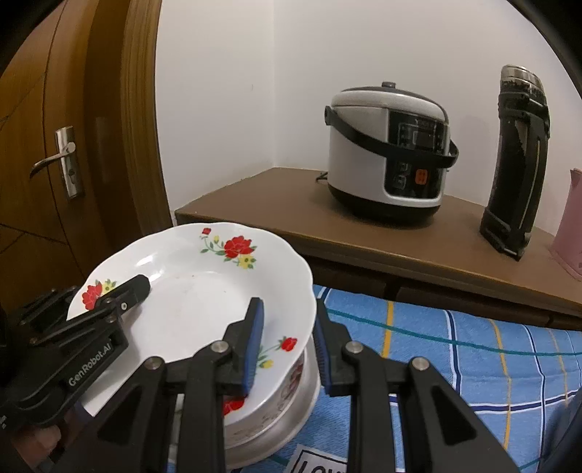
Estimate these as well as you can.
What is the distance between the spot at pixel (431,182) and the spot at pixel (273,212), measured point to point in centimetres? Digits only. 24.9
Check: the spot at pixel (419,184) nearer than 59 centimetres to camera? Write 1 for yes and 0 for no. 1
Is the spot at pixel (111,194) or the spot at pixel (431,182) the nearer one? spot at pixel (431,182)
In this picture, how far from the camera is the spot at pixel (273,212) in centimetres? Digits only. 35.0
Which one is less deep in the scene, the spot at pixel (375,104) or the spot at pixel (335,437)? spot at pixel (335,437)
